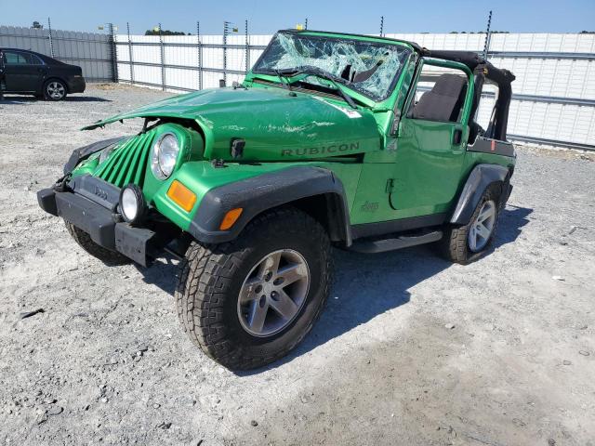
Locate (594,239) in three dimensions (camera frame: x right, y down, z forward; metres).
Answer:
(3.59, 0.20, 5.87)

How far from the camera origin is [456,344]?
136 inches

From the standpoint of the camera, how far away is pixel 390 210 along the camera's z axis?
3.93 m

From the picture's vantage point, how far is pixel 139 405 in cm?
263

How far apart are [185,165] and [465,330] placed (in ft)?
7.84

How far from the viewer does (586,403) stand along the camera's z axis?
2.92 m

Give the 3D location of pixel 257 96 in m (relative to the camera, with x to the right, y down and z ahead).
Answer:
(-0.29, -0.92, 3.51)

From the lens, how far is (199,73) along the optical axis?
65.3 feet

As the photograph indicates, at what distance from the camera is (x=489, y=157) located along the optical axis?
4988 millimetres

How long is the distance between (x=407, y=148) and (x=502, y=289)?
166cm

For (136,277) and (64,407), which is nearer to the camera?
(64,407)

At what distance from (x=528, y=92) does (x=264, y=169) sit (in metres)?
11.5

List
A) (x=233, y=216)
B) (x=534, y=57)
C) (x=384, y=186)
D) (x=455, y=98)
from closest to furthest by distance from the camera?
(x=233, y=216) → (x=384, y=186) → (x=455, y=98) → (x=534, y=57)

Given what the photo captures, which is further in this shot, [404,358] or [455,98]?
[455,98]

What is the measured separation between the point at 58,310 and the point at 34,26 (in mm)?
24311

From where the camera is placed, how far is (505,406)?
285 centimetres

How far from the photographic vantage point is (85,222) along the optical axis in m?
2.94

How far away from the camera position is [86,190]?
3.25m

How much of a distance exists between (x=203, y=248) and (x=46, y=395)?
3.79ft

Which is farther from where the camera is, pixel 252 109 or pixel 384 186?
pixel 384 186

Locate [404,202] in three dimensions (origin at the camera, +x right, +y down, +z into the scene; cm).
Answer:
(89, -17, 402)

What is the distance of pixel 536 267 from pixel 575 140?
27.7 feet

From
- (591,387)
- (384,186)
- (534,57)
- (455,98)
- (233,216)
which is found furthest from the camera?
(534,57)
